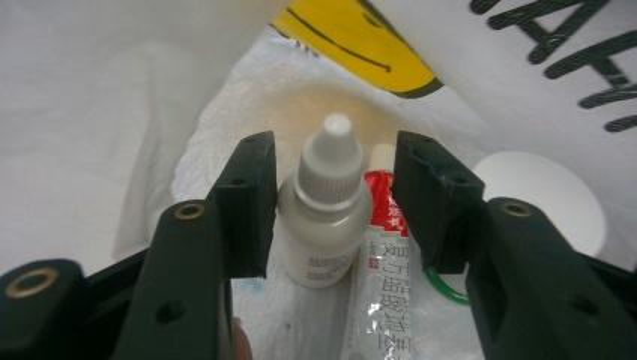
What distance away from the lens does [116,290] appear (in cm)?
6.4

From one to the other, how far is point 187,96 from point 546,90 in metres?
0.169

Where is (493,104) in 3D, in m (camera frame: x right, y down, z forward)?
(0.073, -0.031, 0.134)

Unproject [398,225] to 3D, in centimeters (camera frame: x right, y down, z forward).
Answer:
(3.4, 1.9, 13.6)

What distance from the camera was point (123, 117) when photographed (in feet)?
0.564

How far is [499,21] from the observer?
10.1 cm

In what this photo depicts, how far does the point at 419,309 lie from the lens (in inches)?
5.11

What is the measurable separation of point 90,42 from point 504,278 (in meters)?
0.257

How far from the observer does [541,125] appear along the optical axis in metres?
0.131

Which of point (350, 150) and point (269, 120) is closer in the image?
point (350, 150)

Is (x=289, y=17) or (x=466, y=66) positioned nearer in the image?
(x=466, y=66)

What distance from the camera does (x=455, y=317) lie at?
12.9 cm

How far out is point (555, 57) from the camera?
0.341 feet

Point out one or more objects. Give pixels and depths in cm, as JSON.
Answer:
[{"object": "dropper bottle", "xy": [323, 218], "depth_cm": 9.4}]

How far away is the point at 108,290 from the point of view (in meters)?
0.063

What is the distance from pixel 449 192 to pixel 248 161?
0.053 meters

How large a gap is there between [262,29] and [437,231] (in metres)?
0.186

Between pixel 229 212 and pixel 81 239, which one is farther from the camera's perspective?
pixel 81 239
